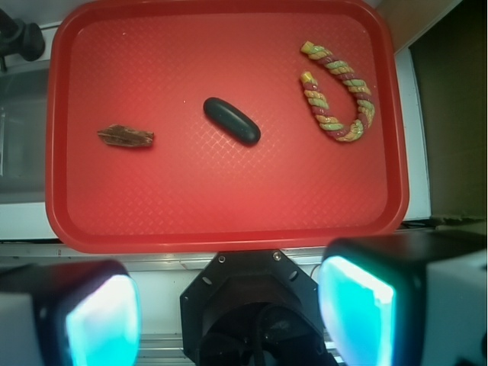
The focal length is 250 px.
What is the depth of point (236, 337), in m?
0.19
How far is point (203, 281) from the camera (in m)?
0.27
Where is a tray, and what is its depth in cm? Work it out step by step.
Position in the image: (229, 197)
Edge pixels: (47, 126), (402, 126)
Size in pixels = 402 - 47 = 355 px
Actual size ~ 41.2 cm
Distance = focal length * actual size / size in pixels = 250 * 41.2 / 355 = 29.0 cm
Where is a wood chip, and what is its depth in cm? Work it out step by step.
Position in the image: (126, 136)
Edge pixels: (124, 146), (126, 127)
Size in pixels = sqrt((126 - 124)**2 + (146 - 127)**2) = 19 px
Actual size ~ 2.2 cm
Distance = focal length * actual size / size in pixels = 250 * 2.2 / 19 = 28.9 cm
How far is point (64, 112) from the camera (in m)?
0.29
